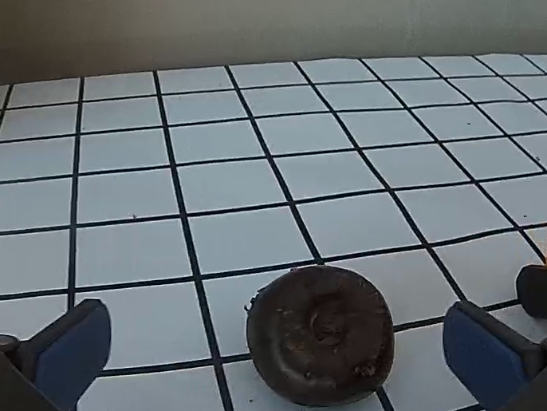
[INFO] the dark wrinkled fruit at (x=318, y=332)_width: 4.3 cm
